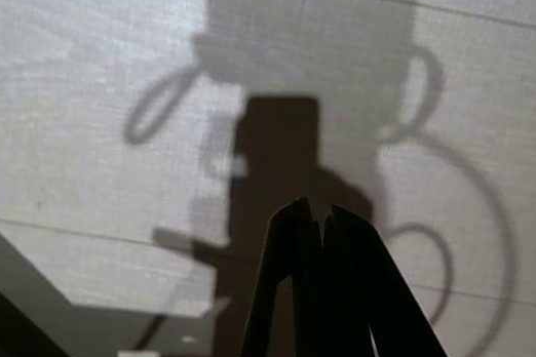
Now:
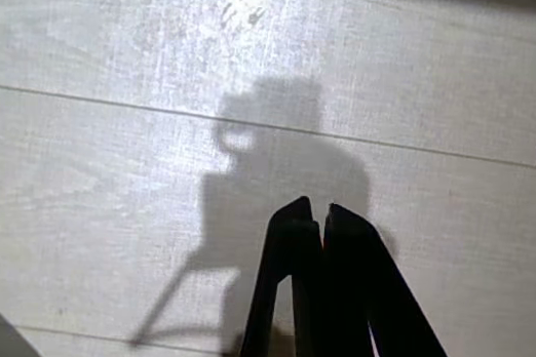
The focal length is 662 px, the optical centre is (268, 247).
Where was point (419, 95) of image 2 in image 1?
out of view
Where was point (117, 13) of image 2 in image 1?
out of view
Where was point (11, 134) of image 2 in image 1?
out of view
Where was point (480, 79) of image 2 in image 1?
out of view
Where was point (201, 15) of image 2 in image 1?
out of view
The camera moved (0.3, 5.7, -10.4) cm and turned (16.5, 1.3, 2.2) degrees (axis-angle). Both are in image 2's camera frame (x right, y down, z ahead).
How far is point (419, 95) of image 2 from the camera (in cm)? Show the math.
Same point in image 1: out of view, so can't triangulate
Depth by eye ≈ 54.9 cm
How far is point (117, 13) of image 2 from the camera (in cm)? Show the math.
Same point in image 1: out of view, so can't triangulate
Depth by eye ≈ 53.3 cm
